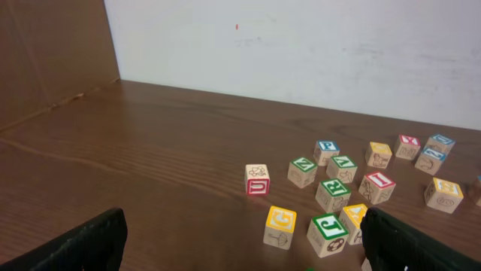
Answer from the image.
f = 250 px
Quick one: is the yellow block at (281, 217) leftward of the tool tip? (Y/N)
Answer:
N
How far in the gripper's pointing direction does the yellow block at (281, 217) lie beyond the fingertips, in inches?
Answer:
5.1
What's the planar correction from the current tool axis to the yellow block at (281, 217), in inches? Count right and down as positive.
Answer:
(1.7, 4.9)
